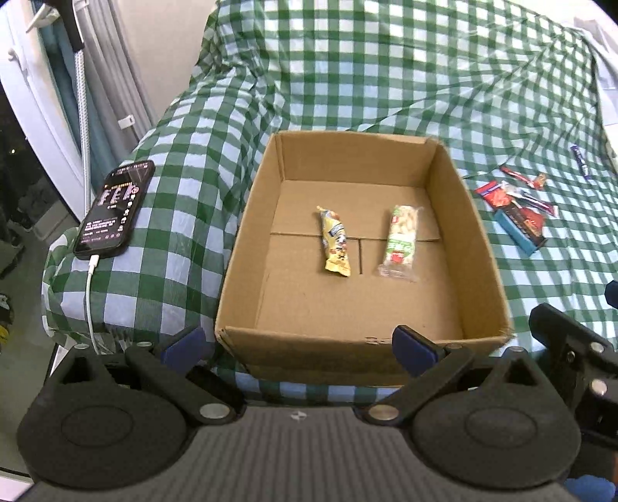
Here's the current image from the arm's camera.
For which would a laser rangefinder at the camera measure a shorter light flight time: the phone near column 114, row 211 or the blue-sided bar near column 521, row 227?
The phone.

If the yellow snack bar near column 334, row 243 were moved halfway toward the phone near column 114, row 211, would it then be left of the phone near column 114, row 211 in the camera's view?
No.

If an editor dragged the two together until they overlapped, respecting occlusion by depth, which of the blue-sided bar near column 521, row 227 or the phone near column 114, row 211 would stay fully visible?
The phone.

If the hump near column 182, row 199 and the yellow snack bar near column 334, row 243 were both pushed rightward across the camera's view, which of the yellow snack bar near column 334, row 243 or the hump near column 182, row 199 would be in the lead?
The yellow snack bar.

With 12 o'clock as straight ahead, which is closer to the direction of the hump near column 182, row 199 for a viewer at the camera looking where it looks: 3 o'clock or 9 o'clock?
9 o'clock.

Suppose the picture is spun 180°: on which side of the blue-sided bar near column 521, row 227 does the phone near column 114, row 211 land, left or right?
Right.

